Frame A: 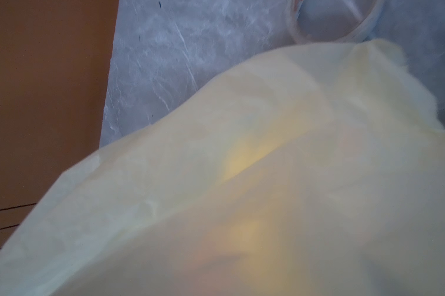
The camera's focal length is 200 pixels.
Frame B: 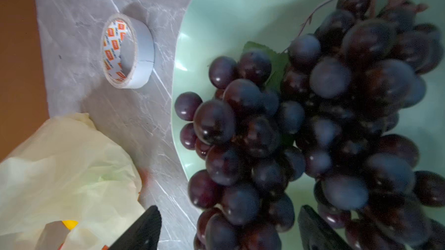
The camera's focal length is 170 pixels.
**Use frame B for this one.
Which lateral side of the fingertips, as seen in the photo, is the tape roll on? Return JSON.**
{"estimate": "left"}

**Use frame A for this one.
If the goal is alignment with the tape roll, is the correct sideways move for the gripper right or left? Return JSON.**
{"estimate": "right"}

